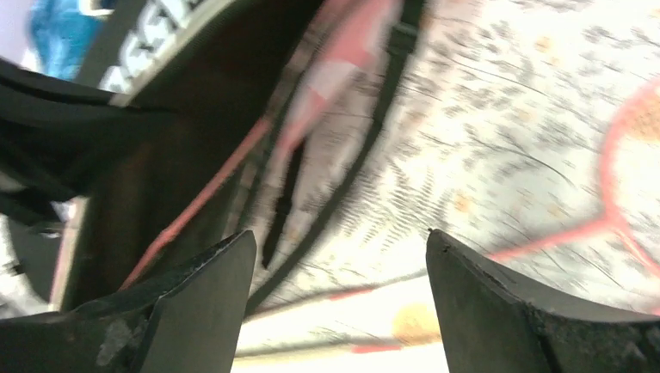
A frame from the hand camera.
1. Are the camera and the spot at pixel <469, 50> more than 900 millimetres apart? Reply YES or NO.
NO
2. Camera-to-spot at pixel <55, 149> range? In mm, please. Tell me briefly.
Close to 201 millimetres.
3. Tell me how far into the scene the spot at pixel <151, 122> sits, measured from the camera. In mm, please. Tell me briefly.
Around 240 millimetres.
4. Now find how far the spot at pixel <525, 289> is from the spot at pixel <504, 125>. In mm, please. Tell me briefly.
Roughly 287 millimetres.
